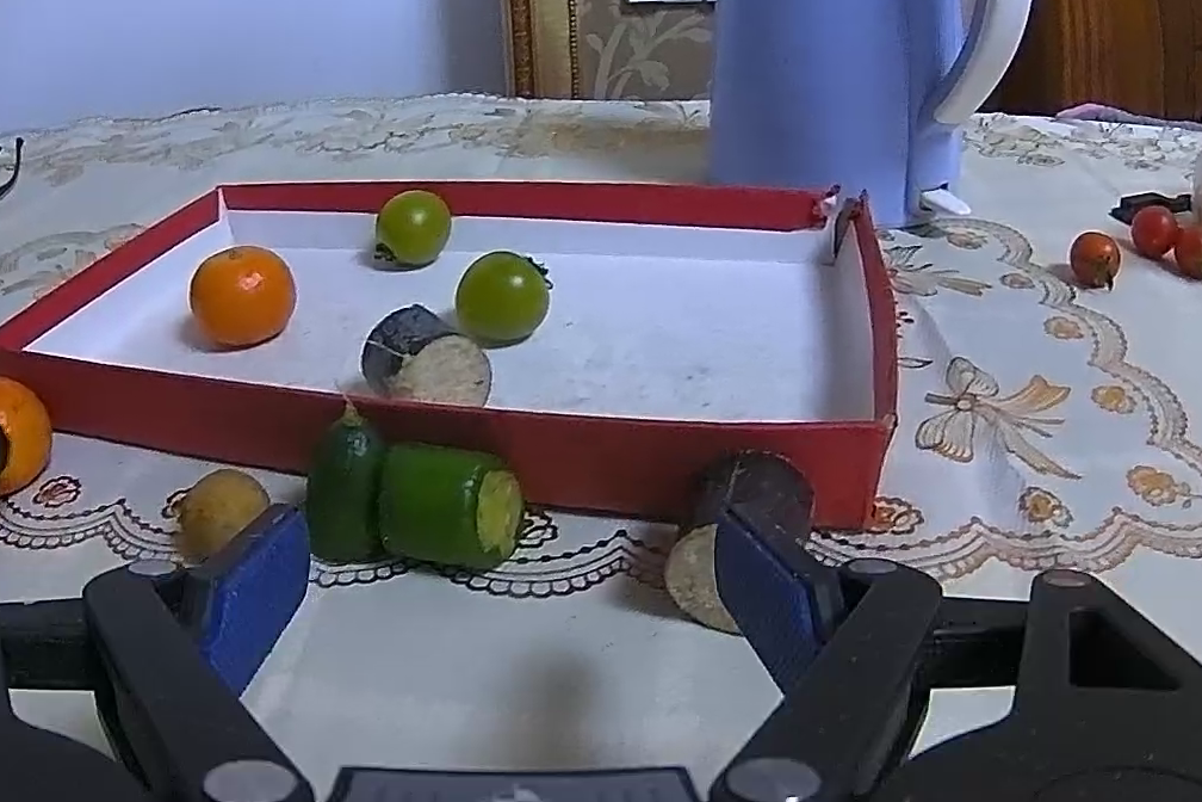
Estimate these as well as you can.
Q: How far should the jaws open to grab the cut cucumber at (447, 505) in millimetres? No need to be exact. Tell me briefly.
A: About 38 mm.
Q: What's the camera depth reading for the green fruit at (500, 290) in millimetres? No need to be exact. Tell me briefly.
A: Depth: 333 mm.
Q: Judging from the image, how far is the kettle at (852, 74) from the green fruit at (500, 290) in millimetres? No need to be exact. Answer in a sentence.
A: It's about 218 mm.
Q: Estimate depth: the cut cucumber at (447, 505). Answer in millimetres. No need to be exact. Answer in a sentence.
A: It's about 222 mm away.
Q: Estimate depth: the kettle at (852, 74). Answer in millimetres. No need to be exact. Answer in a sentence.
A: I'd estimate 410 mm.
